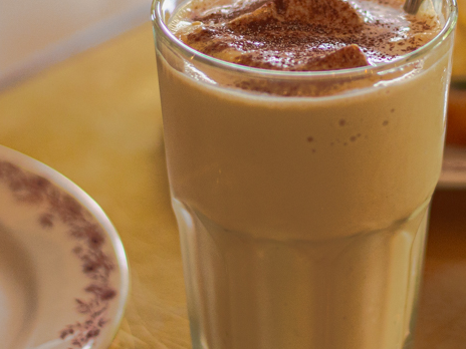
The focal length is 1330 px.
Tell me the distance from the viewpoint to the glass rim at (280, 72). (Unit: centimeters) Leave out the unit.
35.6

